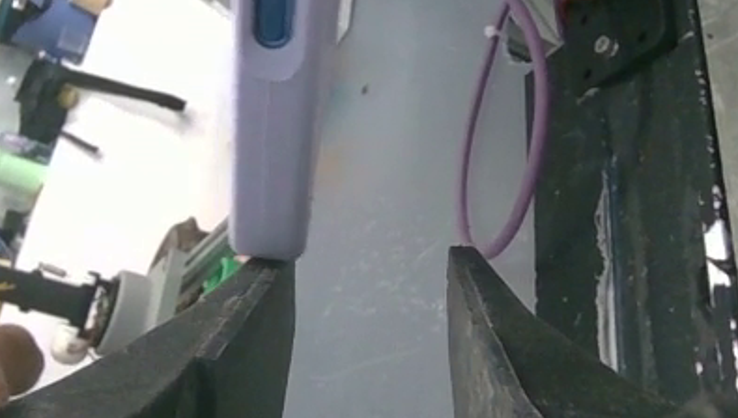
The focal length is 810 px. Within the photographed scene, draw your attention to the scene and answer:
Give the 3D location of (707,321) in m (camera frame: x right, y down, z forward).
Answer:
(0.140, 0.047, 0.334)

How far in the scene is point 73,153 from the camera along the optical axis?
8.599ft

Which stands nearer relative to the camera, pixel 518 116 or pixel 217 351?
pixel 217 351

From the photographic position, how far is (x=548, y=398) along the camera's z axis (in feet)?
0.255

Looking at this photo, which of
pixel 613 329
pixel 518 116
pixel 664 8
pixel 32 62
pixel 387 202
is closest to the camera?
pixel 613 329

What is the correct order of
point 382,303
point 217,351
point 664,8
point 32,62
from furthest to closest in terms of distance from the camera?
point 32,62 > point 382,303 > point 664,8 > point 217,351

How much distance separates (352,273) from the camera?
647 millimetres

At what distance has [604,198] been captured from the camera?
1.328 ft

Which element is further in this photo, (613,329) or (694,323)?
(613,329)

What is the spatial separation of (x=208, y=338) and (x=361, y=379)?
0.491 metres

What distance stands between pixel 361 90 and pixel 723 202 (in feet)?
1.497

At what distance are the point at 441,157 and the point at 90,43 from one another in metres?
2.499

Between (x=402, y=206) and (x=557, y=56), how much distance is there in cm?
17.7

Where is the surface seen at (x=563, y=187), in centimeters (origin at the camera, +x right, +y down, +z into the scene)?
(10.6, -1.2, 43.9)

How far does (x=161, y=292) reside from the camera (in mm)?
1030

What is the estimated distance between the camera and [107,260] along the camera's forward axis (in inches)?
100.08

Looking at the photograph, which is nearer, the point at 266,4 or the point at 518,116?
the point at 266,4

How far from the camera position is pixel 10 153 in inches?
101.79

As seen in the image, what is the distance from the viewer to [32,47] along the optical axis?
2.776m

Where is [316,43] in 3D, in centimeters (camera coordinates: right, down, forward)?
(-0.7, -2.1, 10.2)

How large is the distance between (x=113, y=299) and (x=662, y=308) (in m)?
0.807

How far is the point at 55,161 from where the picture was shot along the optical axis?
8.493 ft

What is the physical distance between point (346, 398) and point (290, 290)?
461 millimetres
